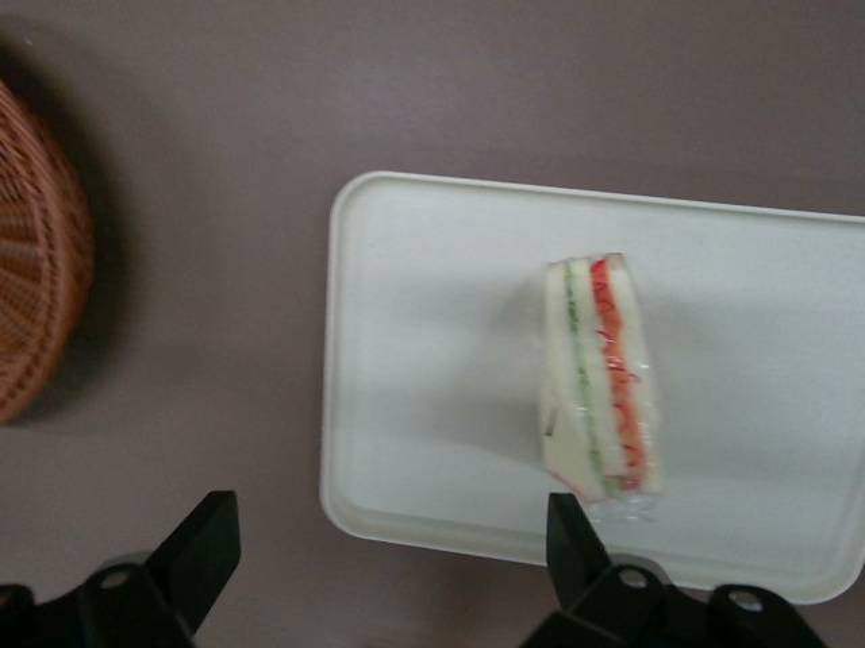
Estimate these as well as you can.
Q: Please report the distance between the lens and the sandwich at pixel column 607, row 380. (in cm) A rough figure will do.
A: around 26 centimetres
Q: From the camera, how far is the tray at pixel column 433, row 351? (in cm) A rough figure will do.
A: around 36 centimetres
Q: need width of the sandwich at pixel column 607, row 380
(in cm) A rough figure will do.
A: around 6 centimetres
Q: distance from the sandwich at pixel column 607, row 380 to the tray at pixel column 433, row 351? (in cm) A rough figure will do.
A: around 13 centimetres
